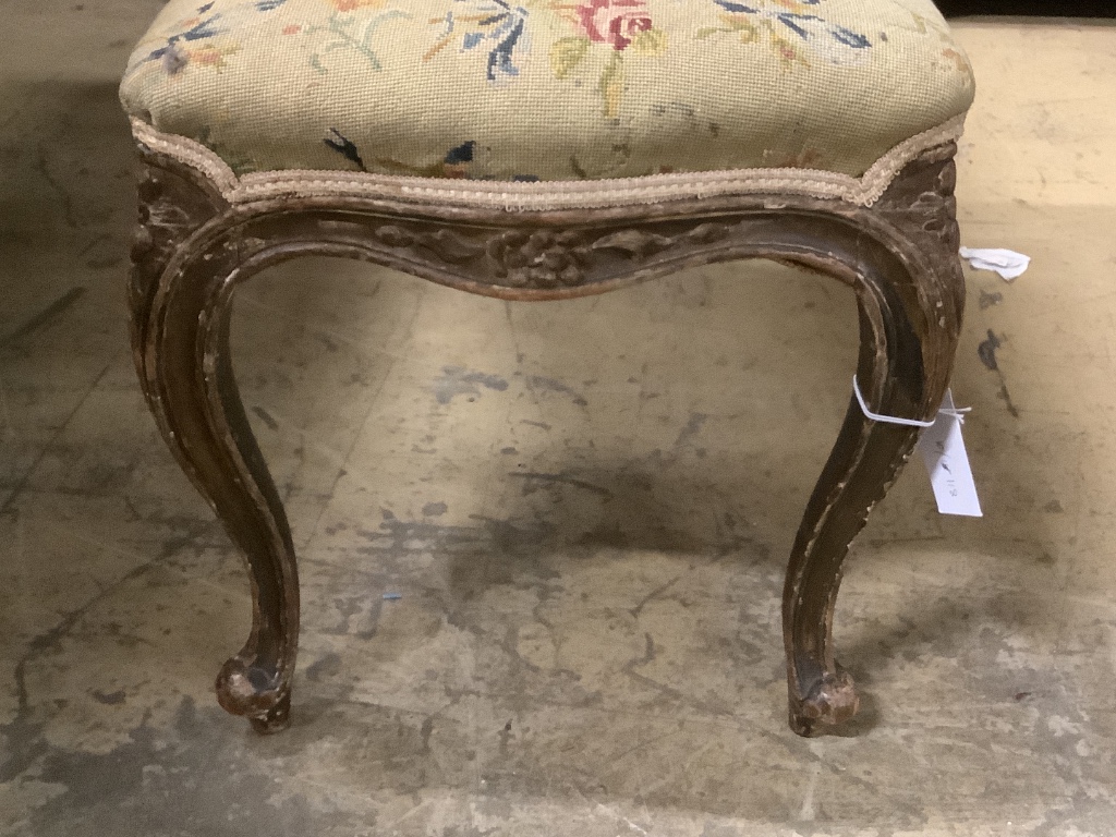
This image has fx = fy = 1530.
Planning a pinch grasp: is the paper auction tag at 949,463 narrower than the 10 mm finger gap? No
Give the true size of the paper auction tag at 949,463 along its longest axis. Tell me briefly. From one end to the other, the paper auction tag at 949,463 is roughly 72 mm.
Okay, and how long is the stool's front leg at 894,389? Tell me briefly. End to end, the stool's front leg at 894,389 spans about 322 mm.
